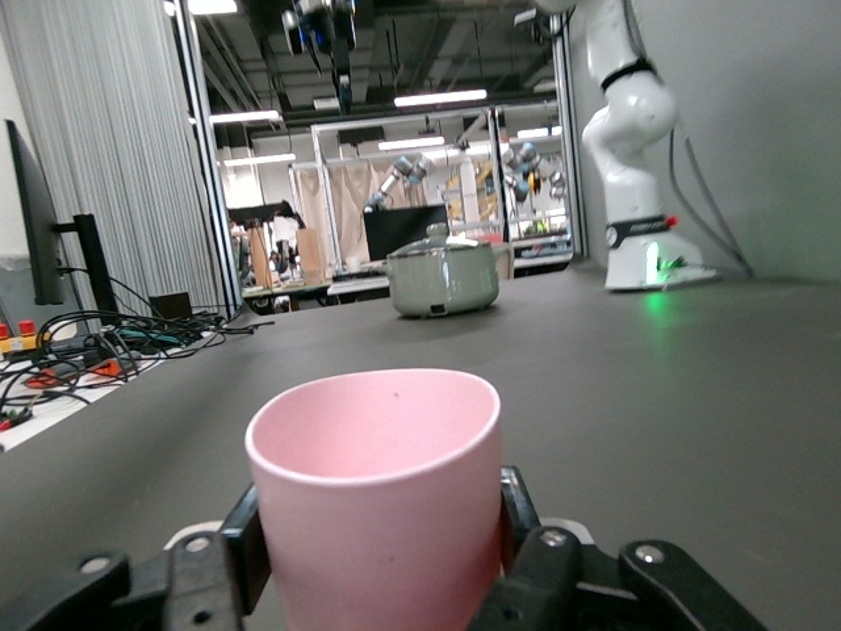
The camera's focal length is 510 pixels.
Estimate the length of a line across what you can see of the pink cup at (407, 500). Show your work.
Physical size ≈ 5.7 cm
Edge pixels: (259, 500), (500, 500)
Size in the image = 500 - 259 = 241 px
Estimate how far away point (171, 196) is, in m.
2.608
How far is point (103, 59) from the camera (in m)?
2.519
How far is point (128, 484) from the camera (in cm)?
40.1
